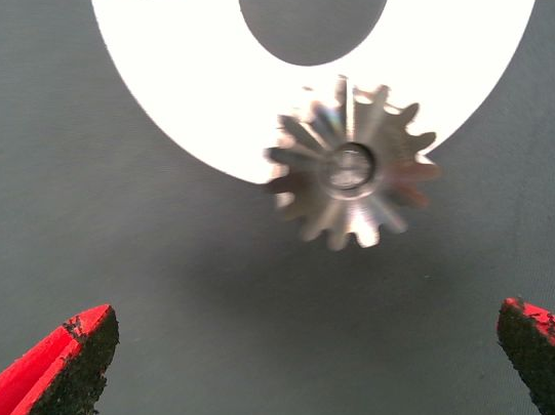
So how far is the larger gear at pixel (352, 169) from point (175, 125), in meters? 0.065 meters or so.
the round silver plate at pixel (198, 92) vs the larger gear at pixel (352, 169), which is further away The round silver plate, it's more distant.
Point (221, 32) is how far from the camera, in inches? Around 5.0 inches.
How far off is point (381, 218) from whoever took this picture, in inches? Maybe 4.4 inches.
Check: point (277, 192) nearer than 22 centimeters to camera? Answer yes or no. Yes
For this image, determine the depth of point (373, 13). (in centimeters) Around 12.7 centimeters.
